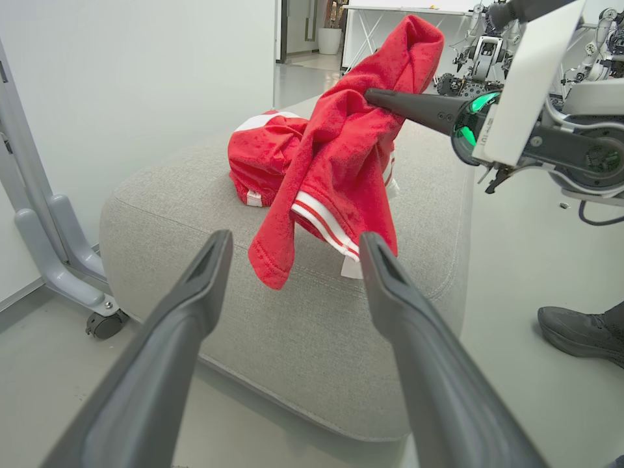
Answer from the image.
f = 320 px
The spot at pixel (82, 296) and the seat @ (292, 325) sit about 513 mm from each other.
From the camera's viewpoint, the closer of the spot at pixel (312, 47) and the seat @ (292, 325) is the seat @ (292, 325).
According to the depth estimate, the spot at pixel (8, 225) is 550 mm from the camera.
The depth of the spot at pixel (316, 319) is 360 mm.
